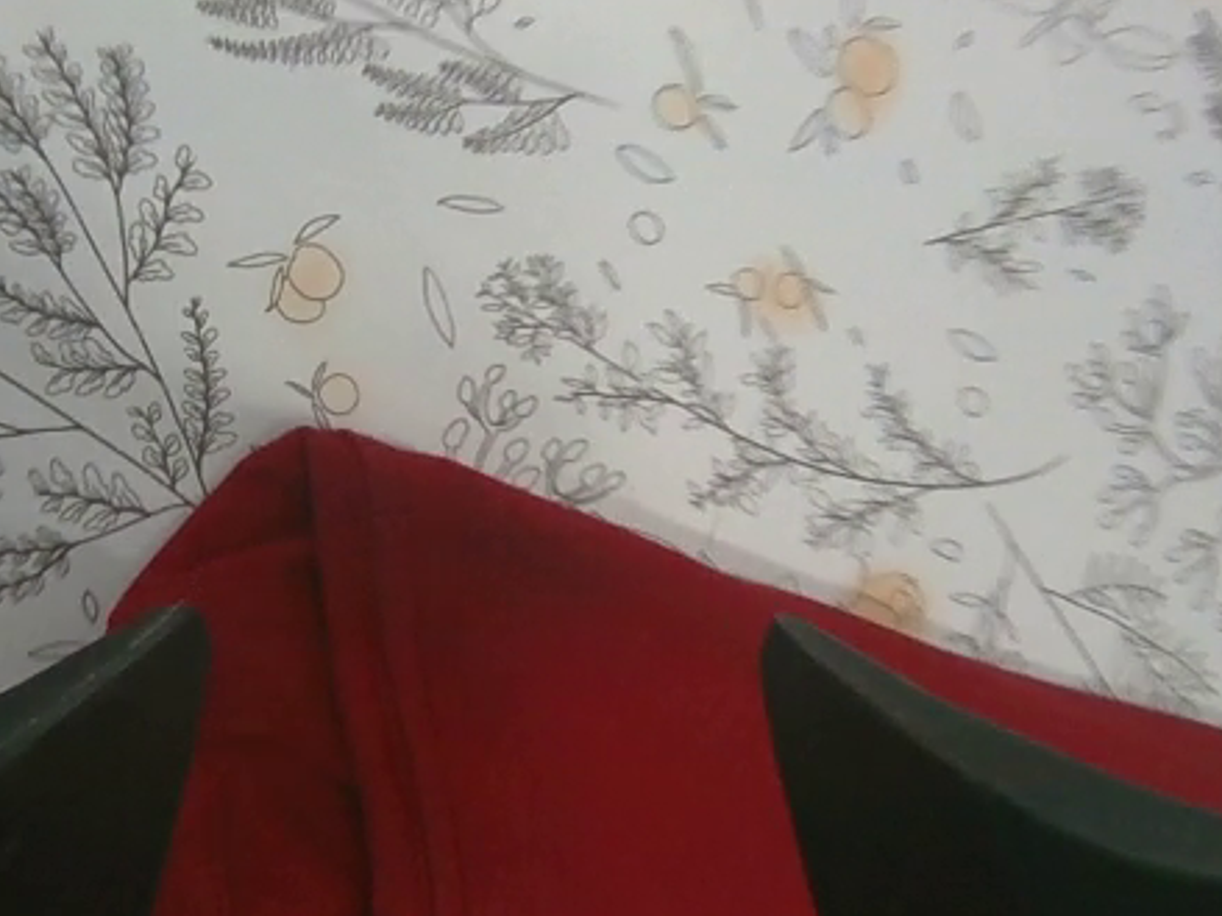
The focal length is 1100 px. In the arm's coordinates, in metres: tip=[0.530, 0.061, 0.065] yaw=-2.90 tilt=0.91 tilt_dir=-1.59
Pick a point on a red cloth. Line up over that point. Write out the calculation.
Red cloth: pixel (485, 914)
Spot straight below the gripper: (409, 610)
Error right in the picture ≈ 0.014 m
Error up in the picture ≈ -0.054 m
Picture right, in the arm's axes = (cos(yaw), sin(yaw)) = (cos(-2.90), sin(-2.90)) = (-0.971, -0.239)
Picture up, in the arm's axes = (-sin(yaw), cos(yaw)) = (0.239, -0.971)
Move = error right × picture right + error up × picture up = 0.014 × (-0.971, -0.239) + (-0.054) × (0.239, -0.971) = (-0.026, 0.049) m
New position = tip + move = (0.530, 0.061) + (-0.026, 0.049) = (0.504, 0.110) m
Distance to move = √((-0.026)² + 0.049²) = 0.055 m
Lined up to begin with (within 0.02 m)? 0.055 ≥ 0.02, so no
